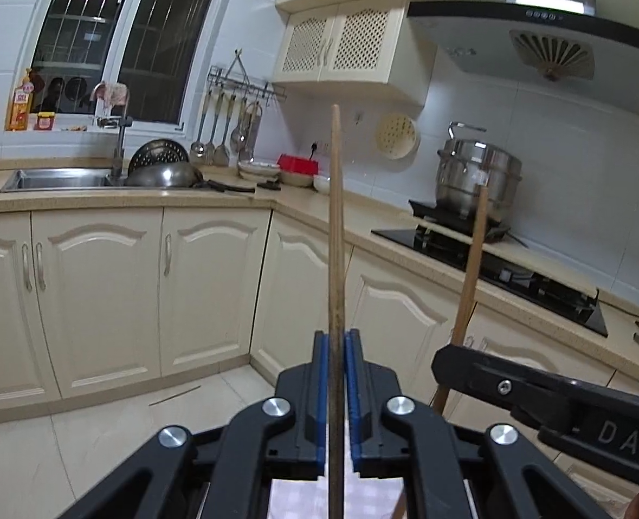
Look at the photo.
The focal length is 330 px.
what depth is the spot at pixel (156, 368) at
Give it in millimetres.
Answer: Roughly 1126 mm.
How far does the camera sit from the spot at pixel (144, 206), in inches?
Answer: Roughly 35.3 in.
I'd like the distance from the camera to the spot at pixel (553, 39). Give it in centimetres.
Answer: Roughly 66.5 cm.
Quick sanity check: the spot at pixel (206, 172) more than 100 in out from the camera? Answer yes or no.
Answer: No.
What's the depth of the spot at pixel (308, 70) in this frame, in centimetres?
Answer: Roughly 143.3 cm.
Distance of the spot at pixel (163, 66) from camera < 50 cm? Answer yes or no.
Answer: No.
